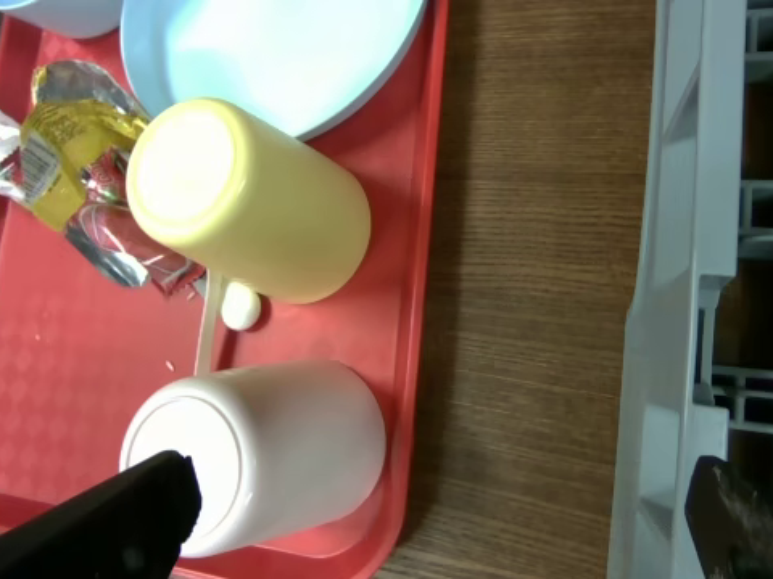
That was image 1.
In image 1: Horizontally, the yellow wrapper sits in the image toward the left.
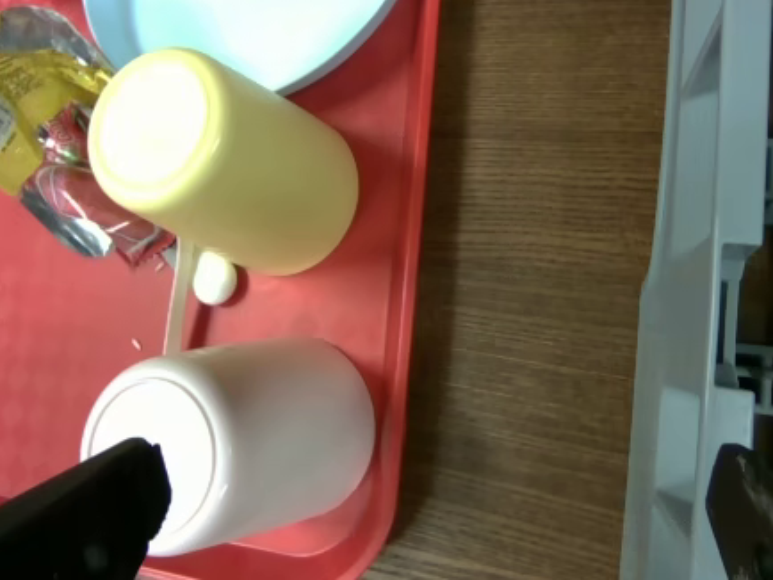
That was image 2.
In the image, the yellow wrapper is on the left.
